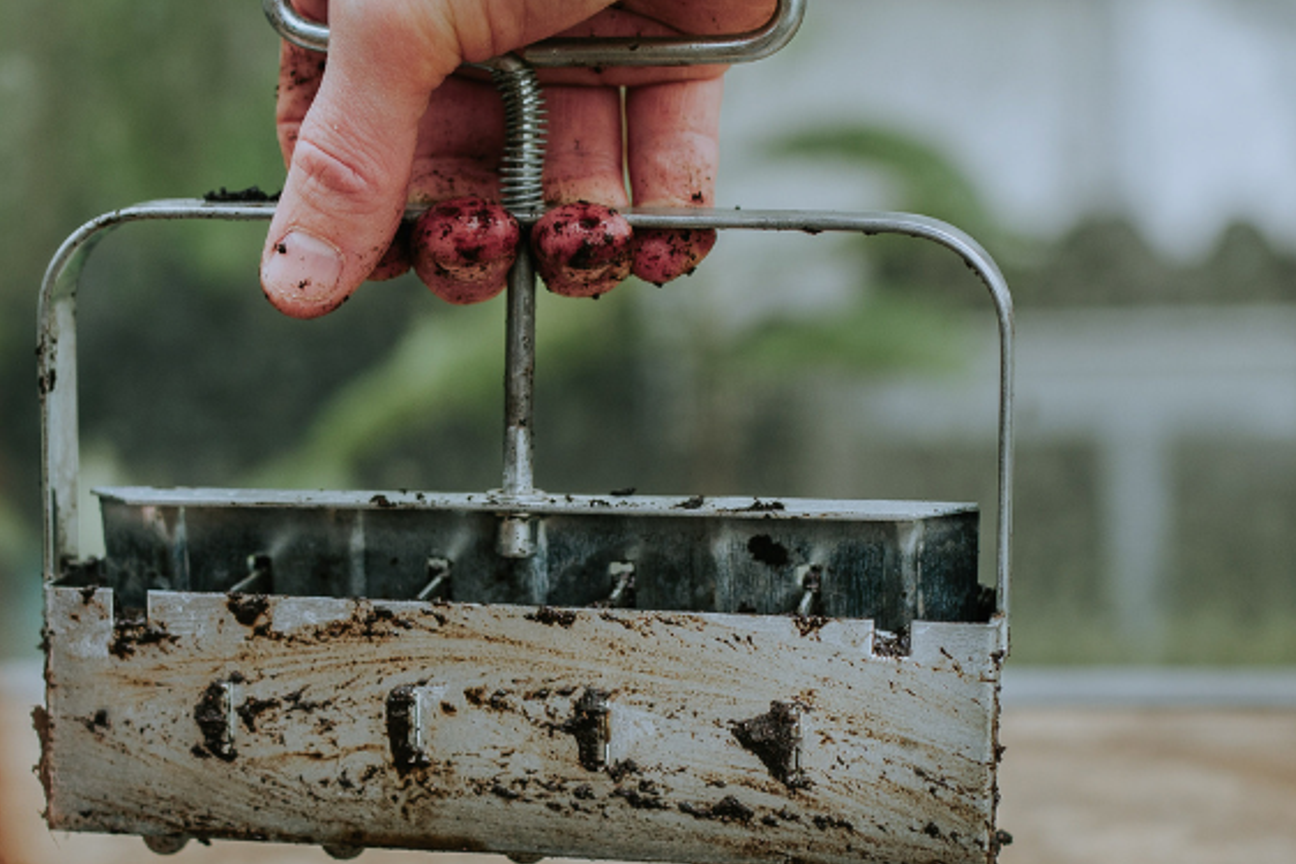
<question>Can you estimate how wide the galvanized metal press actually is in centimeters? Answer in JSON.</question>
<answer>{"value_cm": 19.7}</answer>
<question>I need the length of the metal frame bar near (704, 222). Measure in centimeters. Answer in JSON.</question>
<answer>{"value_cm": 21.0}</answer>
